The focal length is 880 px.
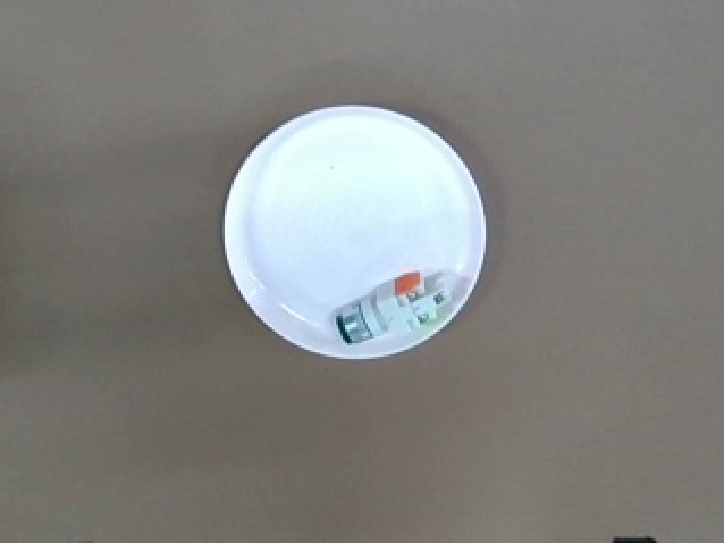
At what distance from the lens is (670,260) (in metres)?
0.634

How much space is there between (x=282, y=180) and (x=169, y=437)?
0.225 metres

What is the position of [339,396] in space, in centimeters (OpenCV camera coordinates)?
(-1.7, 9.5, 67.9)

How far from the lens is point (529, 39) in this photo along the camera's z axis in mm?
593

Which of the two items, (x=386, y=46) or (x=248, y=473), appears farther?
(x=248, y=473)

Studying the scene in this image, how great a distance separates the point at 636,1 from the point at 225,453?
45.3 cm

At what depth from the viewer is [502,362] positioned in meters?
0.665

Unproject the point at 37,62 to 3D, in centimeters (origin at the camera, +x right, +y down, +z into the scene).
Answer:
(-22.5, -14.6, 61.6)

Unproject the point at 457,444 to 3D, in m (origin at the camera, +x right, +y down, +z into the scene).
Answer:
(0.075, 0.134, 0.687)

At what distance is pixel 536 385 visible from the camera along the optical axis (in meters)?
0.669

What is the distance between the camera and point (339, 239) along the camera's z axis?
63.9 cm

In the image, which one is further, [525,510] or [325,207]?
[525,510]

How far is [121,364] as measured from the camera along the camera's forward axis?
0.680 metres

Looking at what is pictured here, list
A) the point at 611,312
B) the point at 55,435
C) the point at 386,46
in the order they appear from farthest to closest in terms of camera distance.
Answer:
the point at 55,435, the point at 611,312, the point at 386,46

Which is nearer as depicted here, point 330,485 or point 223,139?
point 223,139

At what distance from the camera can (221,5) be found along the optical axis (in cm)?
59.8

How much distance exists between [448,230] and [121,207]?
0.777ft

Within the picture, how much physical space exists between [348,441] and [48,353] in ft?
0.779

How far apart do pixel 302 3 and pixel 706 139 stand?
0.980 ft

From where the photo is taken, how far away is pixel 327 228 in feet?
2.090

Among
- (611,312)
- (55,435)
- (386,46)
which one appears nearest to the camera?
(386,46)

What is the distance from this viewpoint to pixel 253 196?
0.628 meters

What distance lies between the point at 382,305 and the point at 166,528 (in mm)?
267
